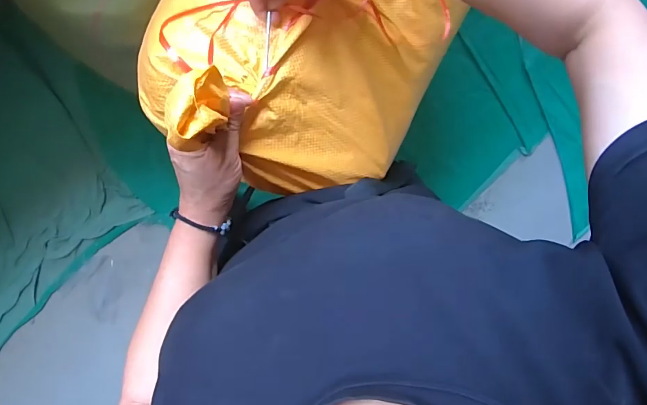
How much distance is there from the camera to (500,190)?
4.692 ft

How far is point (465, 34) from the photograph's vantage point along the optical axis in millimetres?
1276

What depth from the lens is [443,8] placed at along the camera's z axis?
43.9 centimetres

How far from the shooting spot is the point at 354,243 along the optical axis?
9.63 inches

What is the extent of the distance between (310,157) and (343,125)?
0.050m

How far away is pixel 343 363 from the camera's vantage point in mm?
203

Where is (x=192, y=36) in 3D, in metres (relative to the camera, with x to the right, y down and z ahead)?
(-0.124, -0.159, 0.371)

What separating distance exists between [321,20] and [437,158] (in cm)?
107.4

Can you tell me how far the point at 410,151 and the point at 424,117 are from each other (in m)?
0.122

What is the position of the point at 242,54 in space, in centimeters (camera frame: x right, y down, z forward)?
(-7.5, -13.8, 37.6)

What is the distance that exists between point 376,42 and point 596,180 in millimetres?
287

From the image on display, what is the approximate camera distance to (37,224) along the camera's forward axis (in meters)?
1.238

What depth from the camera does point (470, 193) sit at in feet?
4.710

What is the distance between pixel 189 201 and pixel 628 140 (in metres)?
0.332

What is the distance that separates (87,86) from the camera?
3.731 ft

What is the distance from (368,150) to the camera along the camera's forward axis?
0.467 m

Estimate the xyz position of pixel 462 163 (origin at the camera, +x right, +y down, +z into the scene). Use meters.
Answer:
(0.481, -0.126, 1.400)
